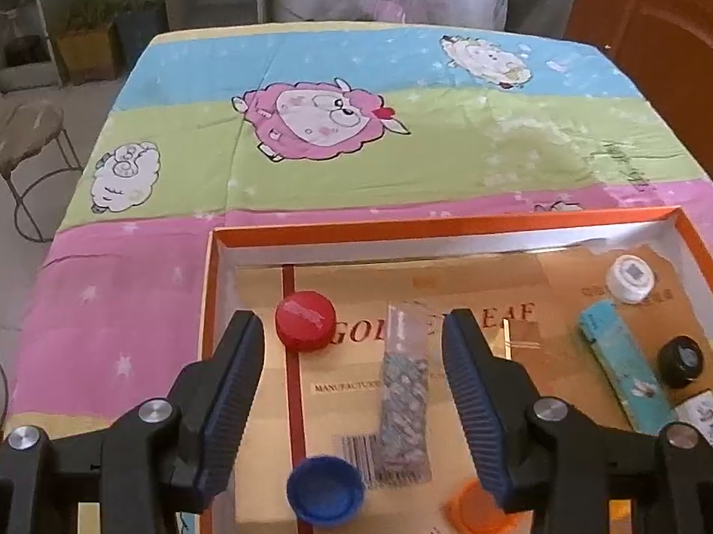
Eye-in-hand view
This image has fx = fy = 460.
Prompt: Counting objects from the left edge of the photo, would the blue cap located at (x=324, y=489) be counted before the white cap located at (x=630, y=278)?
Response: yes

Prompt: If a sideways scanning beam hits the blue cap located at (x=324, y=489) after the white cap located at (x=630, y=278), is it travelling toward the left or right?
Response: left

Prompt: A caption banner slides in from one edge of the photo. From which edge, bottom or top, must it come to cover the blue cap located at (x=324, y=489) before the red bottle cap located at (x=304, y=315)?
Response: bottom

